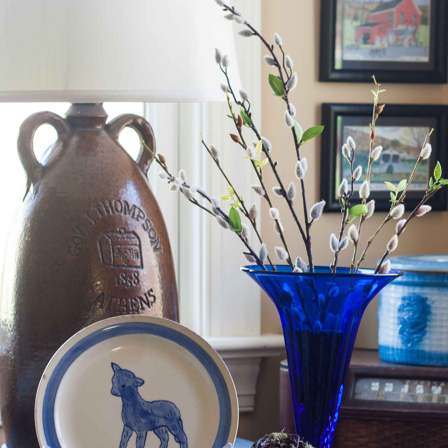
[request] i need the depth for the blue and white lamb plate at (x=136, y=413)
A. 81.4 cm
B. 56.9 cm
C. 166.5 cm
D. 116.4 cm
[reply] D
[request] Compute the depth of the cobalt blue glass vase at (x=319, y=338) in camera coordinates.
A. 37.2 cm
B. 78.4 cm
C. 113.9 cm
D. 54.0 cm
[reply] C
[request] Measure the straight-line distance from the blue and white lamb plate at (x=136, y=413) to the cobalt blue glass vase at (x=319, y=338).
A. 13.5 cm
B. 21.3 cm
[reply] B
